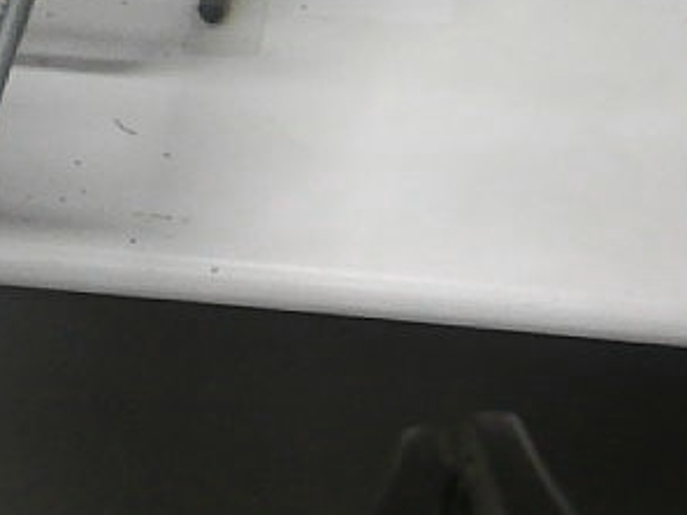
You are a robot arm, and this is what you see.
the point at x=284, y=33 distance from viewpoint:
18.1 inches
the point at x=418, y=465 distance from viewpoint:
4.1 inches
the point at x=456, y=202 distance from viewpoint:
16.5 inches
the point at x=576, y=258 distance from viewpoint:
16.0 inches
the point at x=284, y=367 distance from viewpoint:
45.7 inches
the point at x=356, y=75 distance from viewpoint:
17.7 inches
